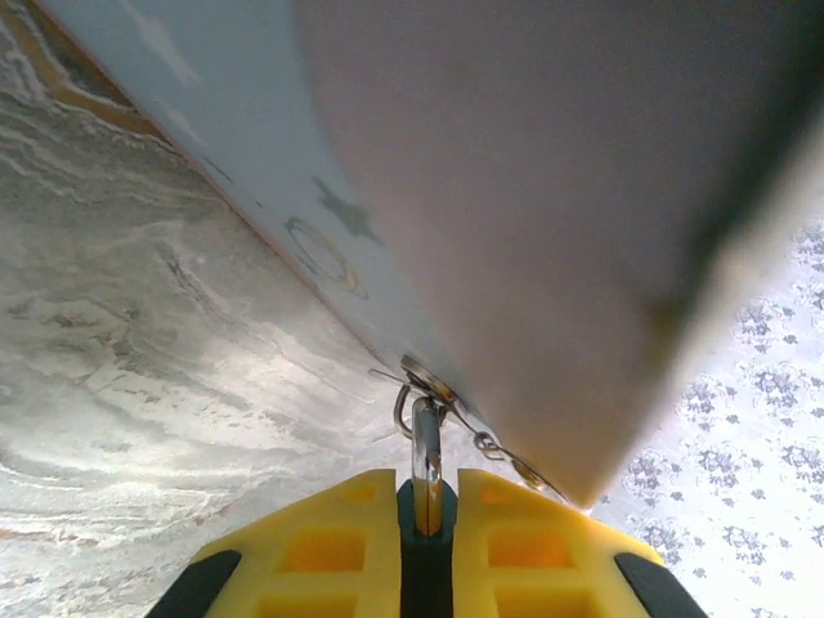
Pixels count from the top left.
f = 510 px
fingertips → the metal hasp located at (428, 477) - 17 millimetres
